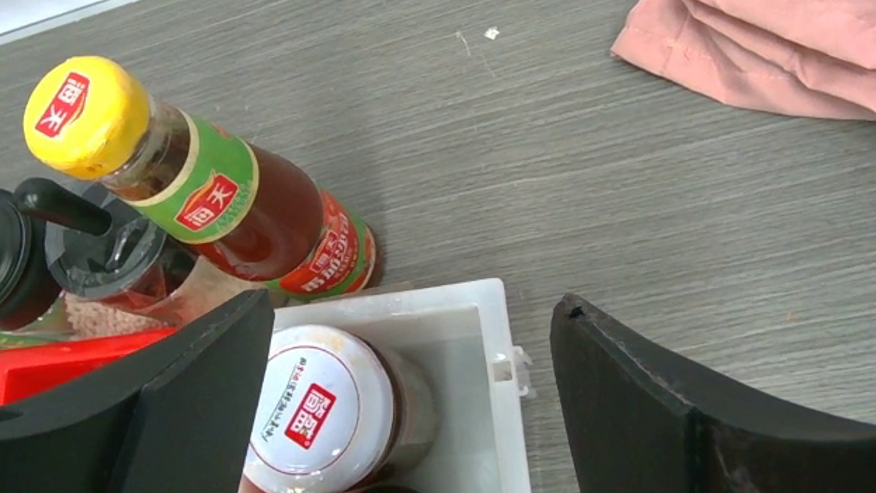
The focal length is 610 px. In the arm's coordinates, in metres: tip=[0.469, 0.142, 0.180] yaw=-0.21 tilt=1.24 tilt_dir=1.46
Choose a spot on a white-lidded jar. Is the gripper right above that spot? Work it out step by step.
White-lidded jar: pixel (344, 429)
Spot straight below the gripper: (503, 381)
Gap right in the image: about -0.042 m
Gap up in the image: about -0.025 m
Image right, in the arm's axes = (cos(yaw), sin(yaw)) = (cos(-0.21), sin(-0.21)) = (0.978, -0.208)
Image up, in the arm's axes = (-sin(yaw), cos(yaw)) = (0.208, 0.978)
Move = gap right * image right + gap up * image up = -0.042 * (0.978, -0.208) + (-0.025) * (0.208, 0.978) = (-0.046, -0.016) m
New position = tip + move = (0.469, 0.142) + (-0.046, -0.016) = (0.423, 0.126) m
Length of the move = sqrt((-0.046)^2 + (-0.016)^2) = 0.049 m
Lined up (within 0.02 m)? 0.049 >= 0.02, so no
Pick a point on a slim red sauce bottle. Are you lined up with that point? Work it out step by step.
Slim red sauce bottle: pixel (225, 194)
Spot straight below the gripper: (503, 381)
Gap right in the image: about -0.068 m
Gap up in the image: about 0.048 m
Image right, in the arm's axes = (cos(yaw), sin(yaw)) = (cos(-0.21), sin(-0.21)) = (0.978, -0.208)
Image up, in the arm's axes = (-sin(yaw), cos(yaw)) = (0.208, 0.978)
Move = gap right * image right + gap up * image up = -0.068 * (0.978, -0.208) + 0.048 * (0.208, 0.978) = (-0.057, 0.061) m
New position = tip + move = (0.469, 0.142) + (-0.057, 0.061) = (0.412, 0.203) m
Length of the move = sqrt((-0.057)^2 + 0.061^2) = 0.083 m
Lined up (within 0.02 m)? 0.083 >= 0.02, so no
